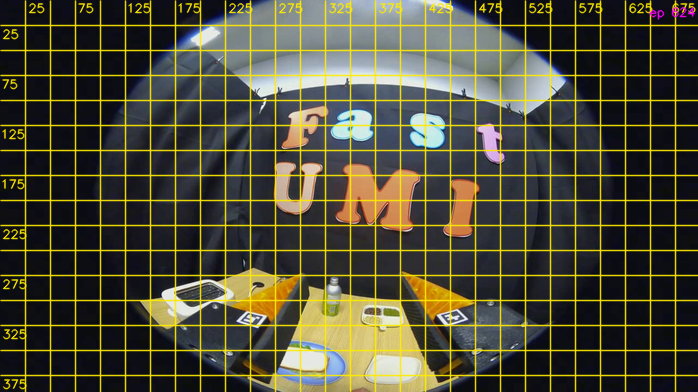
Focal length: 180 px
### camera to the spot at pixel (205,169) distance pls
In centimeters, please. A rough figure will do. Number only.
79

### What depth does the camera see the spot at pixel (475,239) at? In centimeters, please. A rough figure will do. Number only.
73

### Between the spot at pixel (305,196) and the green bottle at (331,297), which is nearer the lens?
green bottle at (331,297)

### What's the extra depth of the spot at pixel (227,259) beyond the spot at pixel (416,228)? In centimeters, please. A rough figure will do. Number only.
13

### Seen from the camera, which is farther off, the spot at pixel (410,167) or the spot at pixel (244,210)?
spot at pixel (244,210)

